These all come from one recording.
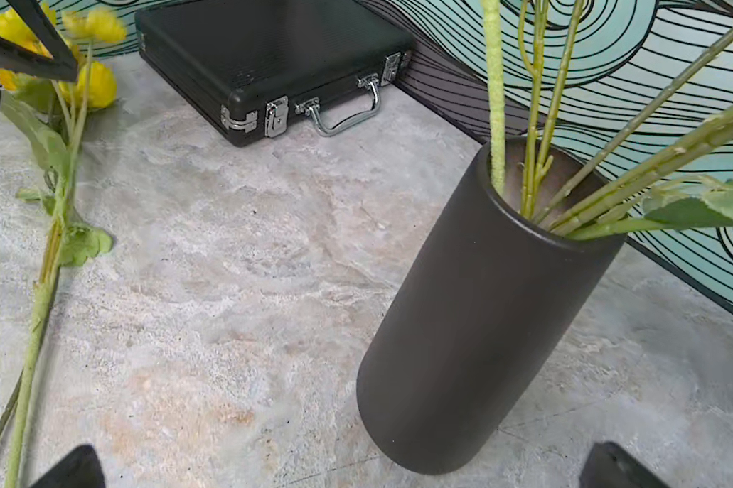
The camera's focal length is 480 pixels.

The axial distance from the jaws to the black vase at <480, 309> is 0.127 m.
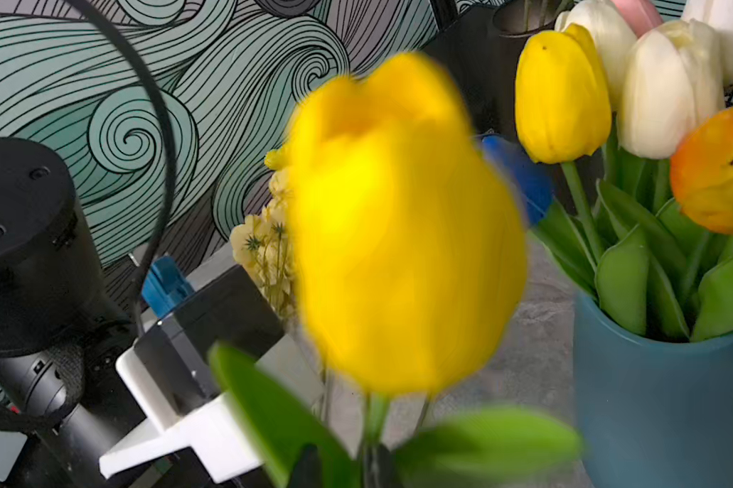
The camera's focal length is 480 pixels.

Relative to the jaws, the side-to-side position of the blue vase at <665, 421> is 0.161 m to the right.
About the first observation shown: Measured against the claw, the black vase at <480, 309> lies right.
